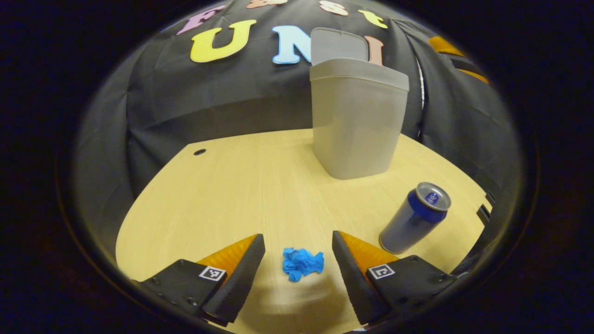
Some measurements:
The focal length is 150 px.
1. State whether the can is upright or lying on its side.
The can is standing upright.
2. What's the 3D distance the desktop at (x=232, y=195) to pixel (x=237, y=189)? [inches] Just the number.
0.9
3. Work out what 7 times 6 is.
7 times 6 is 42.
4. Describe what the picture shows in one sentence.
A gripper with black and orange fingers reaches toward a crumpled blue item on a pale wooden table, with a grey bin and a blue can nearby and colourful letters on a dark cloth behind.
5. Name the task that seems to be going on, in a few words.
Tidying up a table
